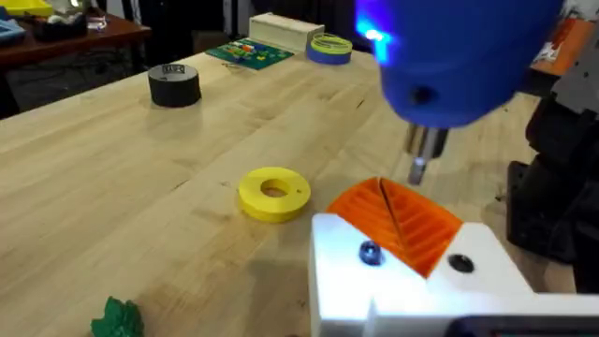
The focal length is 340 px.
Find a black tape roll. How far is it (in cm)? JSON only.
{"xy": [175, 84], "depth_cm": 57.5}
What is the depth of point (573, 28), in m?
1.500
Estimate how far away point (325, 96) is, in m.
0.702
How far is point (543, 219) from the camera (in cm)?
43.3
